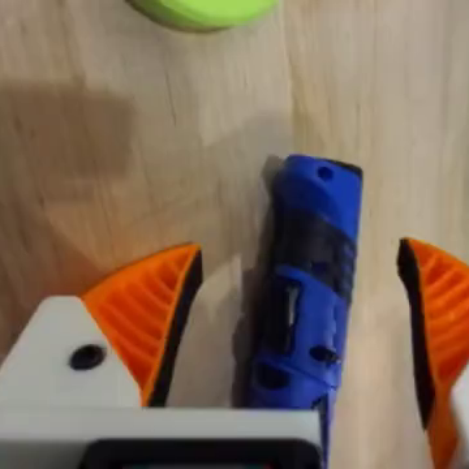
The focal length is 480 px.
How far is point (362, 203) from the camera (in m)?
0.276
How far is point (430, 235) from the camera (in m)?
0.335
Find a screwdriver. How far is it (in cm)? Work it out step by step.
Position in the image: (306, 282)
Edges: (261, 303), (348, 316)
Size in the image = √((348 − 261)² + (316 − 303)²) = 88 px
True size ≈ 4.1 cm
Distance from the camera = focal length × true size ÷ size in the image = 480 × 4.1 ÷ 88 = 22.4 cm
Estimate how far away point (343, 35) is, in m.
0.233
